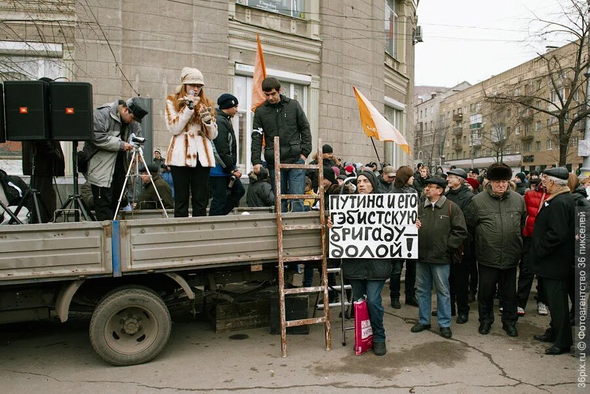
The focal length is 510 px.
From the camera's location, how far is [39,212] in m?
5.68

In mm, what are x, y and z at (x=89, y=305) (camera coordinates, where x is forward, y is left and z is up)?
(5289, 2134, -1120)

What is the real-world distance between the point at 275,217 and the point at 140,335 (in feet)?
6.04

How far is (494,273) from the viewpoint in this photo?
6.45 m

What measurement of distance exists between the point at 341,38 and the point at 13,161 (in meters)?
10.2

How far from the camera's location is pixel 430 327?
255 inches

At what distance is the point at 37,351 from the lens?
18.1 ft

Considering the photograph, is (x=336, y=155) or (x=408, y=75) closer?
(x=336, y=155)

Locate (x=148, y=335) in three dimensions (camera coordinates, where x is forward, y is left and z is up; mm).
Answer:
(5203, 1497, -1416)

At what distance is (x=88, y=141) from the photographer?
613 cm

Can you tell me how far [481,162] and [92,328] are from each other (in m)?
66.8

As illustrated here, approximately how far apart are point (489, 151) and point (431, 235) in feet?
214

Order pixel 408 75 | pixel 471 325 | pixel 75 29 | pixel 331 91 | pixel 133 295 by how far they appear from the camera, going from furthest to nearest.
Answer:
1. pixel 408 75
2. pixel 331 91
3. pixel 75 29
4. pixel 471 325
5. pixel 133 295

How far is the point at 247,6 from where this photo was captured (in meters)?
14.5

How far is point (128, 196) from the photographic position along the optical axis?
7.29 meters

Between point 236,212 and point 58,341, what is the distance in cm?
294

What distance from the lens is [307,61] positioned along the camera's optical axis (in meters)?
15.8

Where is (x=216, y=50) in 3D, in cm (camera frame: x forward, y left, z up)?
(1374, 211, 394)

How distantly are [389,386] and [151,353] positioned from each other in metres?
2.38

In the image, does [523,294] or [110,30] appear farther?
[110,30]

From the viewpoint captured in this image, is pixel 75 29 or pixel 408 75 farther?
pixel 408 75

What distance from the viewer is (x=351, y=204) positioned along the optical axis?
570 cm

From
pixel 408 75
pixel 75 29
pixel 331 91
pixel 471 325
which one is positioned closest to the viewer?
pixel 471 325
